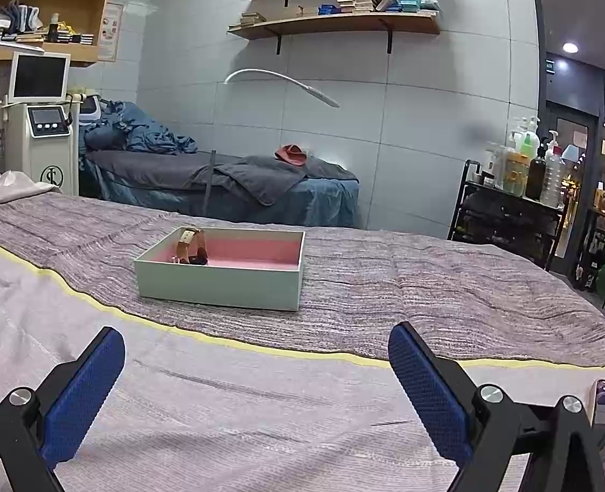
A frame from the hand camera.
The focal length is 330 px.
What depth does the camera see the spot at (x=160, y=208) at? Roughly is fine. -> 1.3m
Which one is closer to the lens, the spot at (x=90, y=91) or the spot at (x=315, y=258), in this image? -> the spot at (x=315, y=258)
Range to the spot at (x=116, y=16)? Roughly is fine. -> 2.1m
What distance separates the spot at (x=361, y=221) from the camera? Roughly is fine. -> 1.7m
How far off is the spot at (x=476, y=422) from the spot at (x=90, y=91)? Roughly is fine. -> 2.8m
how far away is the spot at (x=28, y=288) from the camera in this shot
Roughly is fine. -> 0.3m
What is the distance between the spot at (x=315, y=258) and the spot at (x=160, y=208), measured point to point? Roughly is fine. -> 1.1m
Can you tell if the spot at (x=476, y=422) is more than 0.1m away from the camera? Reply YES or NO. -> NO
